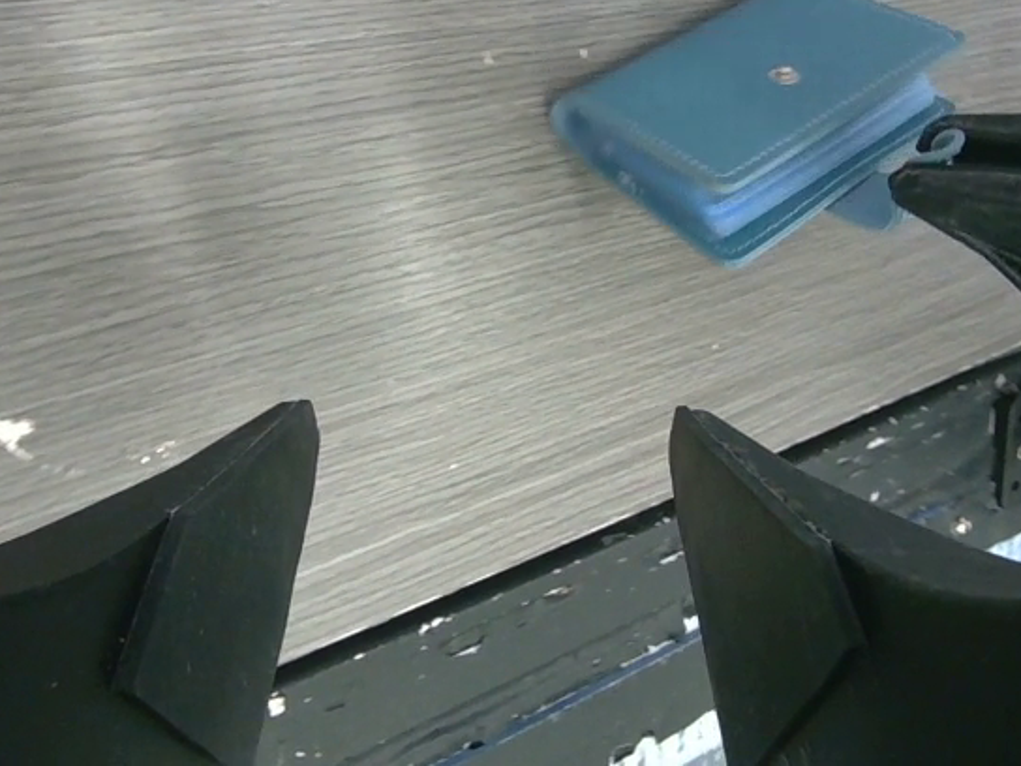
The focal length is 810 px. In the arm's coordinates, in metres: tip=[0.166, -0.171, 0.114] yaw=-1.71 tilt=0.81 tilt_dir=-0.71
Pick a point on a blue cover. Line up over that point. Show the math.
Blue cover: at (746, 122)
Going straight down, the gripper lands at: (319, 315)
Offset right in the image ≈ 0.106 m
Offset up in the image ≈ 0.054 m
Image right, in the arm's axes = (cos(yaw), sin(yaw)) = (cos(-1.71), sin(-1.71)) = (-0.139, -0.990)
Image up, in the arm's axes = (-sin(yaw), cos(yaw)) = (0.990, -0.139)
Move = offset right · image right + offset up · image up = 0.106 · (-0.139, -0.990) + 0.054 · (0.990, -0.139) = (0.039, -0.112) m
New position = tip + move = (0.166, -0.171) + (0.039, -0.112) = (0.205, -0.283) m
Distance to move = √(0.039² + (-0.112)²) = 0.119 m
Lined up already (within 0.02 m)? 0.119 ≥ 0.02, so no
